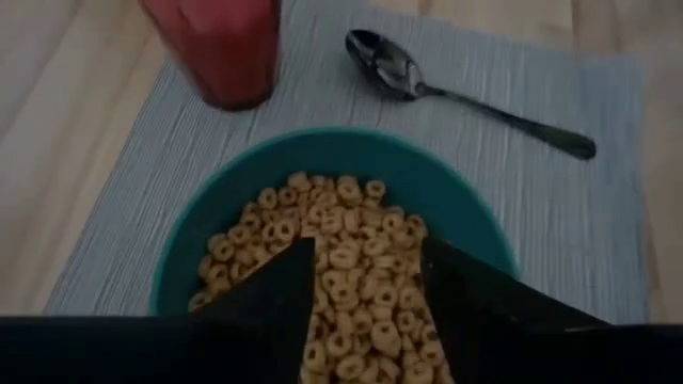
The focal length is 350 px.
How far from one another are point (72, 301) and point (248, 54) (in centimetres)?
16.8

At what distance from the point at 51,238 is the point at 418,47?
279 mm

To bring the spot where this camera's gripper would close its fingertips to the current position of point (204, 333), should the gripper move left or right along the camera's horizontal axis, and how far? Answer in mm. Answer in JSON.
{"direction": "left", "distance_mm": 24}

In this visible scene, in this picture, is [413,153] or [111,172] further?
[111,172]

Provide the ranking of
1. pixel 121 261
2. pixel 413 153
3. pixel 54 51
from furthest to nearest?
pixel 54 51, pixel 121 261, pixel 413 153

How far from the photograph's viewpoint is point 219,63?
0.636 feet

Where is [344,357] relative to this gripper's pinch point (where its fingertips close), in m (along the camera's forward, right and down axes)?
(0.038, -0.010, 0.051)

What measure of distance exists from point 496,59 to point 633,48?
13.3 cm

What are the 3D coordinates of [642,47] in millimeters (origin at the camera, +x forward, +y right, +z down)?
(301, 263, -130)

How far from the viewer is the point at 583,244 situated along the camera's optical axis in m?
0.24

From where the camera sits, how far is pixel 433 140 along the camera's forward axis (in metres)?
0.25

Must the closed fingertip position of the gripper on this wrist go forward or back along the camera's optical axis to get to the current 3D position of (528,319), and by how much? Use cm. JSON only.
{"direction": "back", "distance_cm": 5.0}

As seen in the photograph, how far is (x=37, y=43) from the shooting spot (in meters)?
0.24

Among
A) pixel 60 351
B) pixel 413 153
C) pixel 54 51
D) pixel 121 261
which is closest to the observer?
pixel 60 351

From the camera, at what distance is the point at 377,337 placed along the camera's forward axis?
0.15 metres

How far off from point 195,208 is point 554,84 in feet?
0.93

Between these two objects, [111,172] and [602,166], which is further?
[602,166]

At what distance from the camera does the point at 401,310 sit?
15.9cm

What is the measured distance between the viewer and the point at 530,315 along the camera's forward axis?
0.06 m

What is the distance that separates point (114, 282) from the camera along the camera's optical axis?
0.19 meters

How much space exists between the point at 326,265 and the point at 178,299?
0.06 metres

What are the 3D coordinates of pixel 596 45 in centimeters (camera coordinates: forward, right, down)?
(29.6, 21.8, -13.0)

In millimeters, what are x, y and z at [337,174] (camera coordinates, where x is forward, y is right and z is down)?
(180, -3, -11)

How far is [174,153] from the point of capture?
222 millimetres

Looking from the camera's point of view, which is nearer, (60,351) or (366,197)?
(60,351)

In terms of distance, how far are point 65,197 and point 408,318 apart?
0.688 ft

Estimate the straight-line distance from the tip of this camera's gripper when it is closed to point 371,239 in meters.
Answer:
0.06
